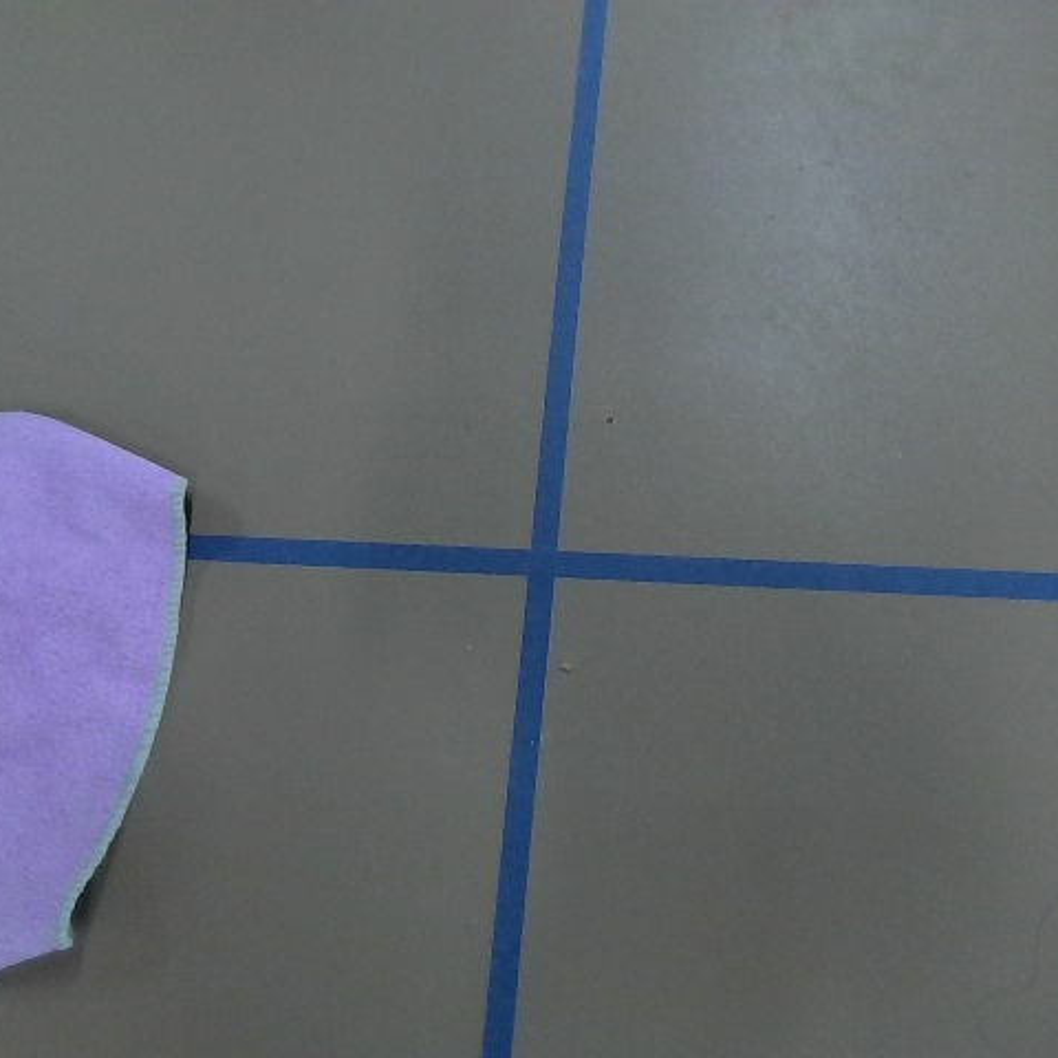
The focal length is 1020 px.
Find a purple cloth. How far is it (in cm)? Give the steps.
Position in the image: (49, 530)
Opposite edges: (49, 419), (49, 951)
Apparent span = 951 - 419 = 532 px
True span ~ 18.8 cm
Depth = focal length * true span / apparent span = 1020 * 18.8 / 532 = 36.0 cm
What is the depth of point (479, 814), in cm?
35.3
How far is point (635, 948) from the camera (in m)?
0.34
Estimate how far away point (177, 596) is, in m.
0.38
